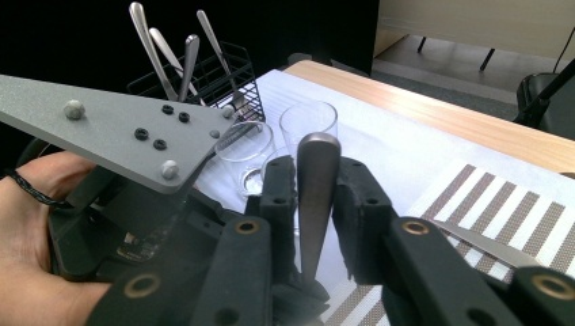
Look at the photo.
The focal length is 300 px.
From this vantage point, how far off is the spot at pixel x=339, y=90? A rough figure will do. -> 23 in
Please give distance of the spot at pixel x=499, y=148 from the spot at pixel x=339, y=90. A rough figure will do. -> 11 in
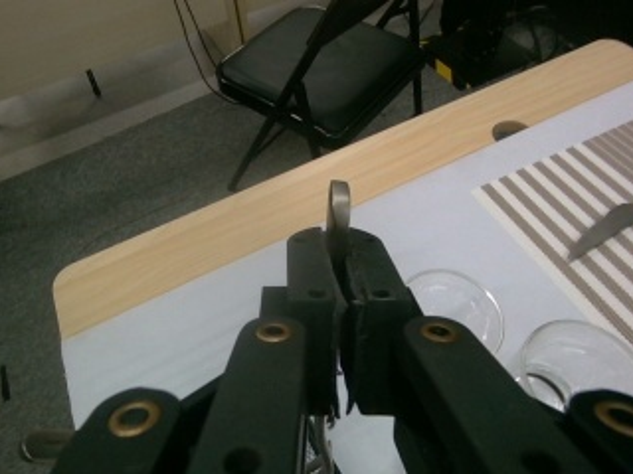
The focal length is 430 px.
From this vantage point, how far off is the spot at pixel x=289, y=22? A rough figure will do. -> 43 in
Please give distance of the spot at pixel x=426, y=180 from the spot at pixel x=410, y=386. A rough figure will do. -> 17 in
